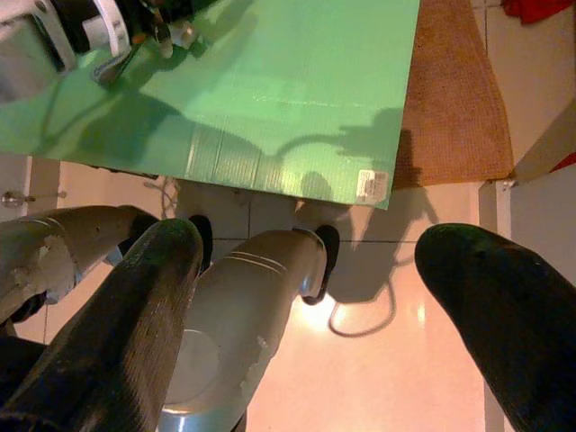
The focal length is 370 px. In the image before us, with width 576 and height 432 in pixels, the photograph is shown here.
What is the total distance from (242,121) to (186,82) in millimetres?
68

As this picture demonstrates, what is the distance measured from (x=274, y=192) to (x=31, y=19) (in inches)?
7.98

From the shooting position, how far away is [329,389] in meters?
0.74

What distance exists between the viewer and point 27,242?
37.3cm

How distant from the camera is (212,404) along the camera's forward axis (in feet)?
0.68

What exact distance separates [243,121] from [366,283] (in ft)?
1.69

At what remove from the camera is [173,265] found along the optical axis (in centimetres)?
8.0

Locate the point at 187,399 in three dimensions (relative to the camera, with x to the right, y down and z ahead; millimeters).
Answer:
(-55, 105, 201)

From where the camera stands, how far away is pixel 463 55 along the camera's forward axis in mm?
753

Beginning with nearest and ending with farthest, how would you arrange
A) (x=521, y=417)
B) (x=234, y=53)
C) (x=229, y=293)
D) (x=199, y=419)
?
(x=521, y=417)
(x=199, y=419)
(x=229, y=293)
(x=234, y=53)

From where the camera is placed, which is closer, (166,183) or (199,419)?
(199,419)

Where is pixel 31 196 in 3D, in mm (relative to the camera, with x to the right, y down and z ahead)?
(-608, -36, 864)

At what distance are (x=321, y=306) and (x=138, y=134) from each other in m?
0.54

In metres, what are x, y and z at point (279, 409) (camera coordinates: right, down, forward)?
(-0.013, 0.413, 0.750)

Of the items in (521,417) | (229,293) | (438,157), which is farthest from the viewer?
(438,157)

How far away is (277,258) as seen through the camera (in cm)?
36.0

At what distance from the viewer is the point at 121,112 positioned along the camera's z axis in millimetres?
352

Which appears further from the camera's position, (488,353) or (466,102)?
(466,102)

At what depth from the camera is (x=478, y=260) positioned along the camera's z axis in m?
0.08

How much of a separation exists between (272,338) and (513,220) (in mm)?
504

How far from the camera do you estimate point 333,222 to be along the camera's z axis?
0.76 metres

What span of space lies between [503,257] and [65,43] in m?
0.28

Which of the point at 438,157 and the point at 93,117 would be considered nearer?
the point at 93,117
